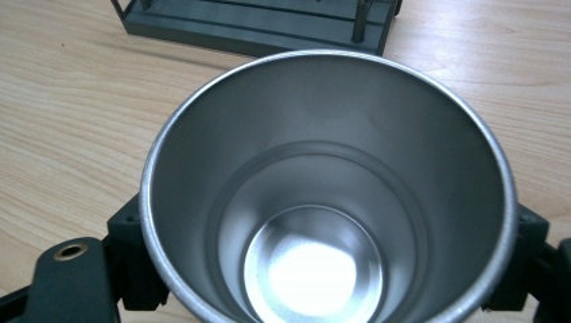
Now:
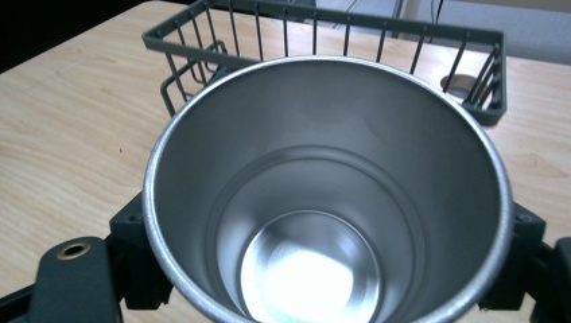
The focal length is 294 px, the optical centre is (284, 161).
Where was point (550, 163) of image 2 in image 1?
[499, 22]
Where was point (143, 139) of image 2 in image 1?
[87, 34]
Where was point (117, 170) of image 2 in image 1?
[59, 60]
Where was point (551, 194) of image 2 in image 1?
[496, 45]
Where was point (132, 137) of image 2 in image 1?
[76, 34]
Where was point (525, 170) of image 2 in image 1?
[474, 29]
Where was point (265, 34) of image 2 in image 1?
out of view
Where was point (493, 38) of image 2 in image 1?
out of view
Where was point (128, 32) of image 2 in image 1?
out of view
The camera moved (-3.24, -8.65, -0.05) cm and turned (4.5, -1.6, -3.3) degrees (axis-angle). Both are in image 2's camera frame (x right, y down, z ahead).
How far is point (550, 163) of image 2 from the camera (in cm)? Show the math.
In image 1: (499, 22)
Lens distortion: small
Corrected for the turn = (499, 22) rotated by (-4.5, 1.6, 3.3) degrees = (512, 59)
Shift in y = 59 - 163 = -104 px
Pixels from centre = 59 - 161 = -102 px
Depth = (focal length × move down - pixels from centre × move ahead) / shift = (294 × (-8.65) - (-102) × (-0.05)) / (-104) = (-2543.1 - 5.1) / (-104) = -2548.2 / (-104) = 24.5 cm
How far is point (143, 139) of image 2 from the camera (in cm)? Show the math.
In image 1: (87, 34)
Lens distortion: small
Corrected for the turn = (87, 34) rotated by (-4.5, 1.6, 3.3) degrees = (111, 52)
Shift in y = 52 - 139 = -87 px
Pixels from centre = 52 - 161 = -109 px
Depth = (focal length × move down - pixels from centre × move ahead) / shift = (294 × (-8.65) - (-109) × (-0.05)) / (-87) = (-2543.1 - 5.45) / (-87) = -2548.55 / (-87) = 29.3 cm
